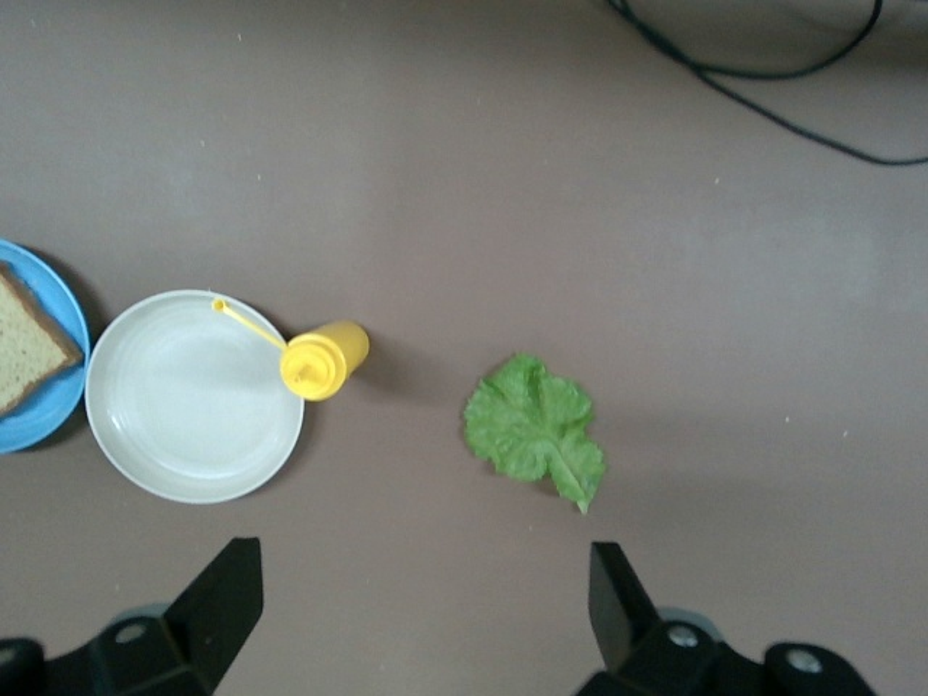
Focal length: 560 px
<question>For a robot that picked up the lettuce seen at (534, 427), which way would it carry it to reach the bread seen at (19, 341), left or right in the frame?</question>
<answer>left</answer>
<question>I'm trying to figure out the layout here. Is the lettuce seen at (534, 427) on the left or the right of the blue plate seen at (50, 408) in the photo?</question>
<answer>right</answer>
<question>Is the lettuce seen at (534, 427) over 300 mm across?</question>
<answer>No</answer>
